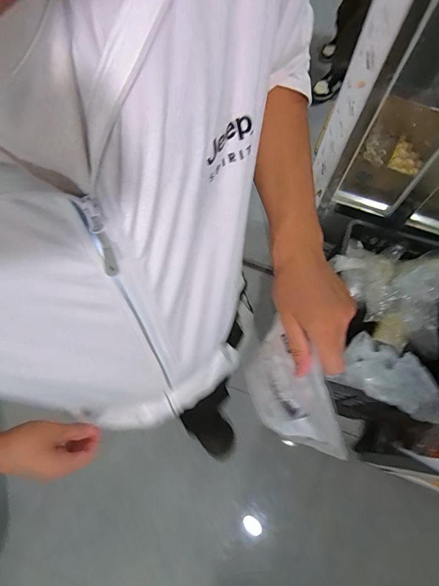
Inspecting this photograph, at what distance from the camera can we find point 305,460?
1.467 m

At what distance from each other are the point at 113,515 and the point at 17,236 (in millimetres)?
1388

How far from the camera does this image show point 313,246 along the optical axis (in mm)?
359

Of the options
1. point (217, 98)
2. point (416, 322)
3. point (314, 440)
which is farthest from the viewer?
point (416, 322)

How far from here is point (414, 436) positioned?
43.38 inches

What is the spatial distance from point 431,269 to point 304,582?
1177 millimetres

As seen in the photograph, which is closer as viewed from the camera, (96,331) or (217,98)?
(217,98)

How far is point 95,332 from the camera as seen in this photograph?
0.269 m

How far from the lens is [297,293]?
1.147 ft

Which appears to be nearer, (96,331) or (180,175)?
(180,175)

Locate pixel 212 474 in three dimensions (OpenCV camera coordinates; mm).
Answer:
(-30, 731, 1401)

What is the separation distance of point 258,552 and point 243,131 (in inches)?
59.37

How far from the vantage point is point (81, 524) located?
1228mm

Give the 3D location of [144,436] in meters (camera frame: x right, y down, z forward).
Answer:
(-0.302, 0.572, 1.391)

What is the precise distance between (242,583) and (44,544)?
69.9 centimetres

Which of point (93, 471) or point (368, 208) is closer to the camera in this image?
point (368, 208)

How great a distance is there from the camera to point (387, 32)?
63.1cm

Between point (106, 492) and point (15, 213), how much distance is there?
1.392 meters

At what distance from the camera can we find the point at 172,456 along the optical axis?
139.2 centimetres

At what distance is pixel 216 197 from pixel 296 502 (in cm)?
148.6

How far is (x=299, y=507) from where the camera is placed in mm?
1382

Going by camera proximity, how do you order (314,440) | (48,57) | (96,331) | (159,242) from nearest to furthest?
1. (48,57)
2. (159,242)
3. (96,331)
4. (314,440)

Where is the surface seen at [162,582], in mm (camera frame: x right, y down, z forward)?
(-195, 985, 1185)
